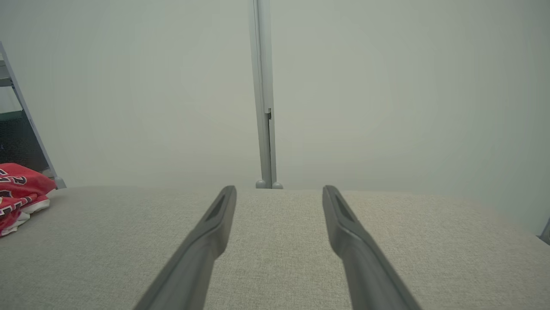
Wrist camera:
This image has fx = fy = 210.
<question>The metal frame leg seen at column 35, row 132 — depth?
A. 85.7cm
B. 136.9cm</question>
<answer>A</answer>
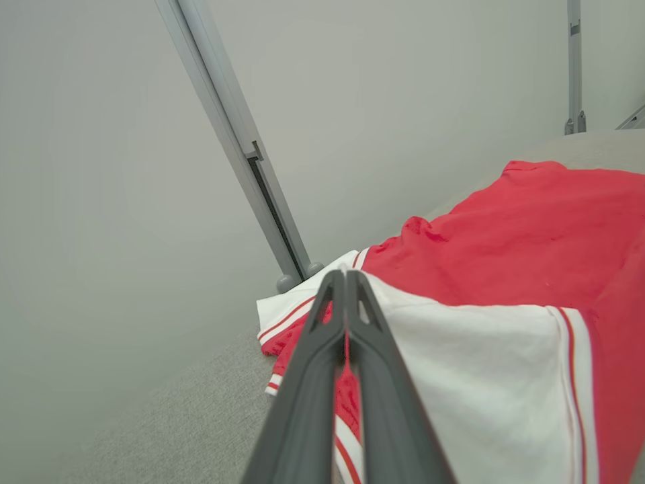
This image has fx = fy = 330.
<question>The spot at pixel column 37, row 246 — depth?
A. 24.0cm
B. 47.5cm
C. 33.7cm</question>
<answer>B</answer>
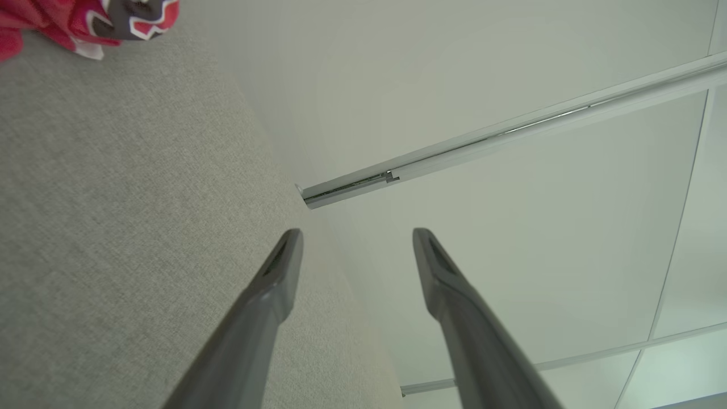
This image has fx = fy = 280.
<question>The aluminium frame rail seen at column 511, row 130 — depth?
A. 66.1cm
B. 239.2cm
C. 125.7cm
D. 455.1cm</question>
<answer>A</answer>
